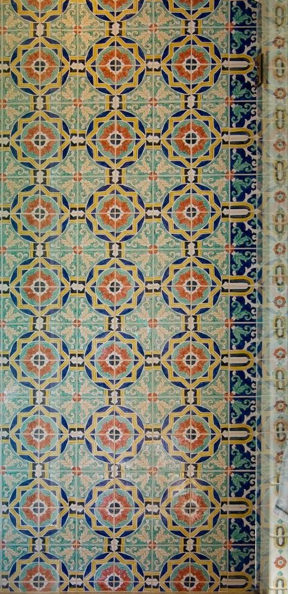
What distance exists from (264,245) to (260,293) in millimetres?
468

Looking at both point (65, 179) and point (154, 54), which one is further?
point (154, 54)

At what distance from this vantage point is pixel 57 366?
2.36 meters

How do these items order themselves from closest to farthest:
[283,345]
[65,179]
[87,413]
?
[283,345], [65,179], [87,413]

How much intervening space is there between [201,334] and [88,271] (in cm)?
55

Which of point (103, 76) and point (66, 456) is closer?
point (66, 456)

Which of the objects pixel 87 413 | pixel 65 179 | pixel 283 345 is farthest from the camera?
pixel 87 413

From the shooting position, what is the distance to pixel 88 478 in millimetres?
3183

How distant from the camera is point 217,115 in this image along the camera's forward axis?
3.25 metres

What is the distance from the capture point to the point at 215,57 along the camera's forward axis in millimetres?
3258

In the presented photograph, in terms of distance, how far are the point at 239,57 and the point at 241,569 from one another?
2.19m

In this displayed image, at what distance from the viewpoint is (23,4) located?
237cm

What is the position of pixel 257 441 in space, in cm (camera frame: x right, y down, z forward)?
(37, 48, 247)

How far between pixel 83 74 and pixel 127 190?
0.51m

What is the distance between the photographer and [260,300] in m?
2.90

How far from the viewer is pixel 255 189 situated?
322 centimetres

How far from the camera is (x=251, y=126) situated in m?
3.24

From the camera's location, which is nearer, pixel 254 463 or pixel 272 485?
pixel 272 485

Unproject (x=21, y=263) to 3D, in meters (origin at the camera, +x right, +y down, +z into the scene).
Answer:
(-0.37, -0.10, 2.35)

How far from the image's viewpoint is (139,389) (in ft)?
10.6

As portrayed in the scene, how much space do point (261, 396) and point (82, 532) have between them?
4.12 feet

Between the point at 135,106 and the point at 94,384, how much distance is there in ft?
3.90

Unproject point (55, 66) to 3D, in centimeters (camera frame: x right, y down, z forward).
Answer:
(-27, -71, 239)
